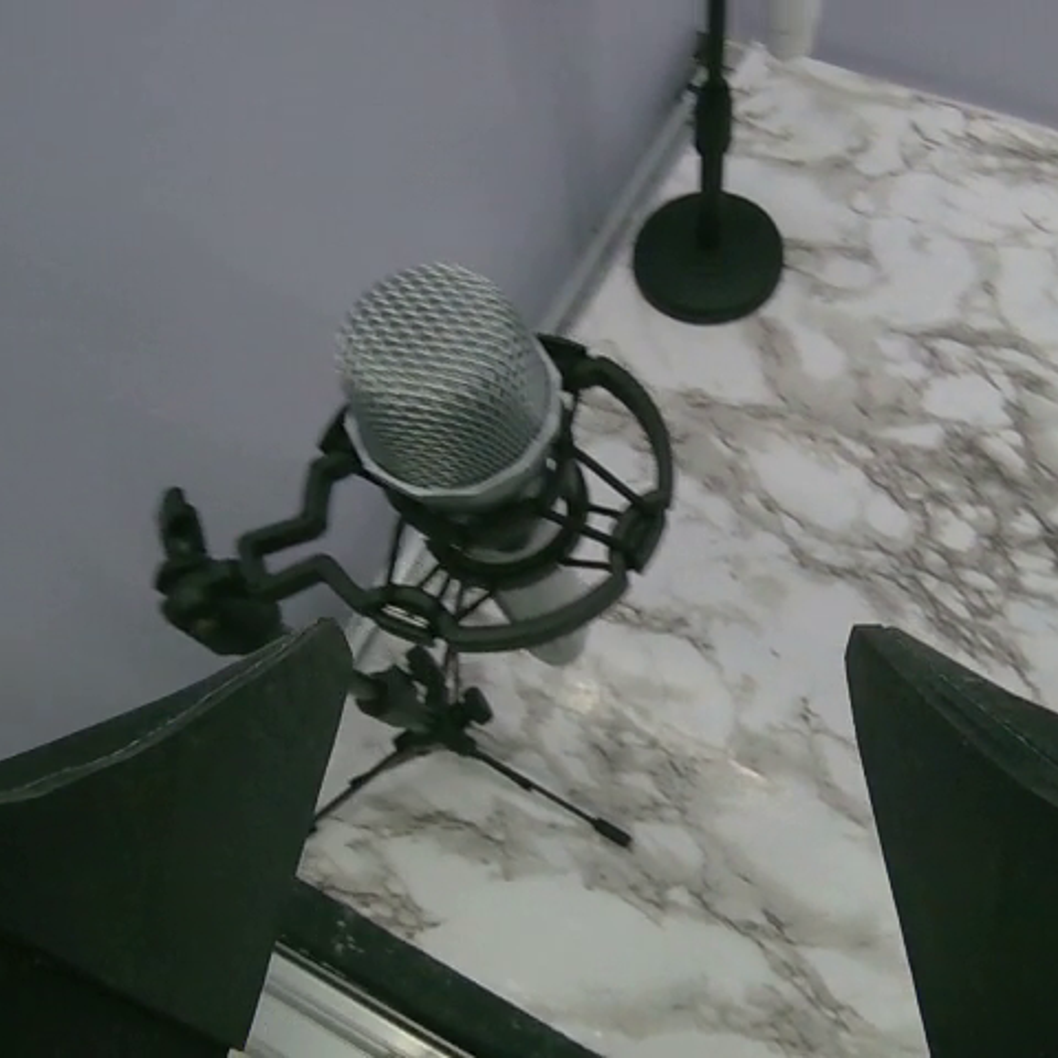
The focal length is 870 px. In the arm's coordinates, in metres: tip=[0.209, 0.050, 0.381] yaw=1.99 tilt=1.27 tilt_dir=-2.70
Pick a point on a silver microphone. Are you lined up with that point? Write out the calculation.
Silver microphone: at (450, 384)
Spot straight below the gripper: (670, 821)
Error right in the picture ~ -0.033 m
Error up in the picture ~ 0.056 m
Picture right, in the arm's axes = (cos(yaw), sin(yaw)) = (cos(1.99), sin(1.99)) = (-0.407, 0.913)
Picture up, in the arm's axes = (-sin(yaw), cos(yaw)) = (-0.913, -0.407)
Move = error right * picture right + error up * picture up = -0.033 * (-0.407, 0.913) + 0.056 * (-0.913, -0.407) = (-0.038, -0.053) m
New position = tip + move = (0.209, 0.050) + (-0.038, -0.053) = (0.171, -0.003) m
Length of the move = sqrt((-0.038)**2 + (-0.053)**2) = 0.065 m
Lined up (within 0.02 m)? 0.065 >= 0.02, so no
